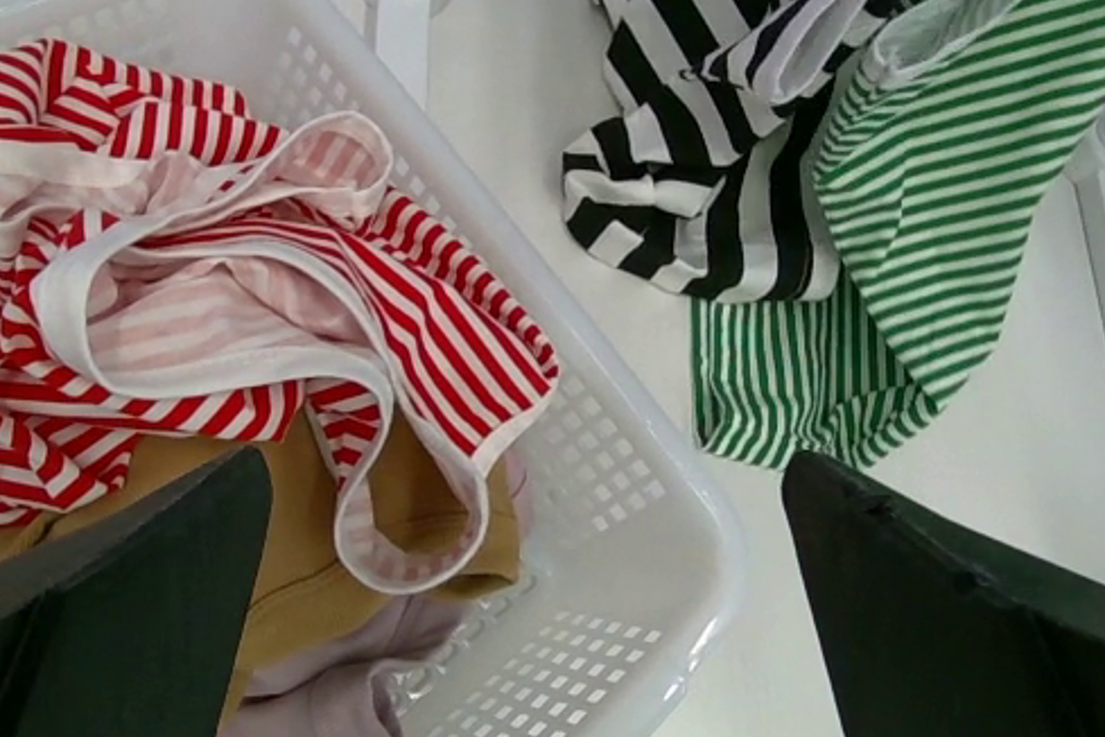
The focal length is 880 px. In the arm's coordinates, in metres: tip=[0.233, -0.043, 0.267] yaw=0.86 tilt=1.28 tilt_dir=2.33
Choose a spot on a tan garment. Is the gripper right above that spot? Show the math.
Tan garment: at (306, 577)
Where the gripper would land: (391, 587)
Gap right in the picture ≈ -0.025 m
Gap up in the picture ≈ 0.003 m
Picture right, in the arm's axes = (cos(yaw), sin(yaw)) = (cos(0.86), sin(0.86)) = (0.652, 0.758)
Picture up, in the arm's axes = (-sin(yaw), cos(yaw)) = (-0.758, 0.652)
Move = gap right × picture right + gap up × picture up = -0.025 × (0.652, 0.758) + 0.003 × (-0.758, 0.652) = (-0.019, -0.017) m
Target = tip + move = (0.233, -0.043) + (-0.019, -0.017) = (0.214, -0.060) m
Distance to move = √((-0.019)² + (-0.017)²) = 0.025 m
Lined up (within 0.02 m)? 0.025 ≥ 0.02, so no
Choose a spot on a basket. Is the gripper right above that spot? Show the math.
Basket: at (701, 532)
Where the gripper would land: (391, 587)
Gap right in the picture ≈ 0.120 m
Gap up in the picture ≈ 0.029 m
Picture right, in the arm's axes = (cos(yaw), sin(yaw)) = (cos(0.86), sin(0.86)) = (0.652, 0.758)
Picture up, in the arm's axes = (-sin(yaw), cos(yaw)) = (-0.758, 0.652)
Move = gap right × picture right + gap up × picture up = 0.120 × (0.652, 0.758) + 0.029 × (-0.758, 0.652) = (0.056, 0.110) m
Target = tip + move = (0.233, -0.043) + (0.056, 0.110) = (0.289, 0.067) m
Distance to move = √(0.056² + 0.110²) = 0.123 m
Lined up (within 0.02 m)? 0.123 ≥ 0.02, so no
